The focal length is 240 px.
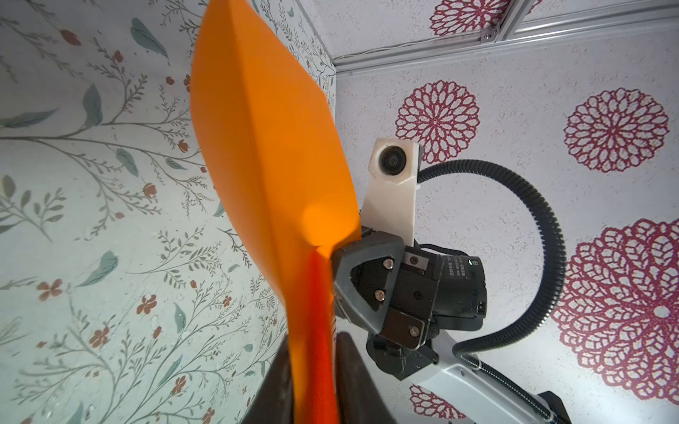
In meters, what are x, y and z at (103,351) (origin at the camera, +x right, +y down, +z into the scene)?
(-0.165, 0.102, 0.181)

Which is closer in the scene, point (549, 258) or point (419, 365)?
point (549, 258)

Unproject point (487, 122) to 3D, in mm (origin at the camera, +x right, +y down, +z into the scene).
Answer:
(441, -214, 618)

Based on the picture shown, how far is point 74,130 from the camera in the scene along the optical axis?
0.16 m

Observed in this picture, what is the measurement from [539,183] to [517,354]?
0.43 metres

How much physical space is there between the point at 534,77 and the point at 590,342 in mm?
621

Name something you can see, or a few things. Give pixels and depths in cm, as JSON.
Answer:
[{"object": "paper", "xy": [272, 147], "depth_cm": 9.3}]

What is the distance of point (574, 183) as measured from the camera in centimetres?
56.9

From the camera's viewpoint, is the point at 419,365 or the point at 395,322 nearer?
the point at 395,322

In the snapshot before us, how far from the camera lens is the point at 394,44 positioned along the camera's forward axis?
0.64 meters

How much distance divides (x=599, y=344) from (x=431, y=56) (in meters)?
0.79

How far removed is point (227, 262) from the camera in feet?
0.99

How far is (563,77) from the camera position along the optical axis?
1.854 ft

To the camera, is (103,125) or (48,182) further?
(103,125)

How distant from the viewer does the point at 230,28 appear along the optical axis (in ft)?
0.29

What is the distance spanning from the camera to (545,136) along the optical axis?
0.58 metres

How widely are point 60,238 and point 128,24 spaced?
0.525 ft

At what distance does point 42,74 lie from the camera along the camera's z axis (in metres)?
0.14
